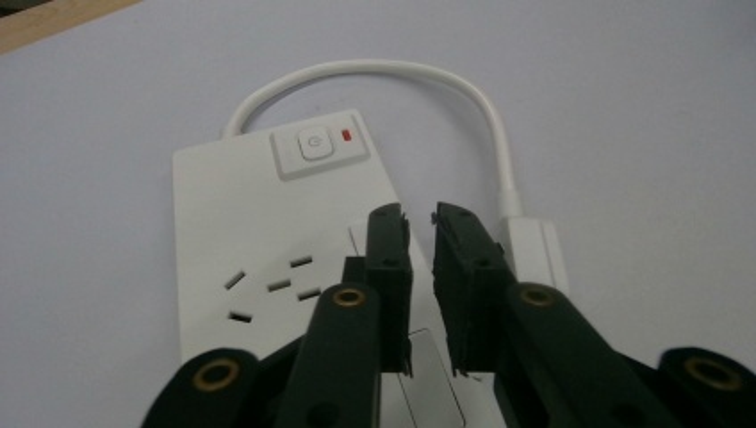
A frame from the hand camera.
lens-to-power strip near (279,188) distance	15.6 cm.
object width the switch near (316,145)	1.3 cm.
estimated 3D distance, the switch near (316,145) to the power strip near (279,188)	2.5 cm.
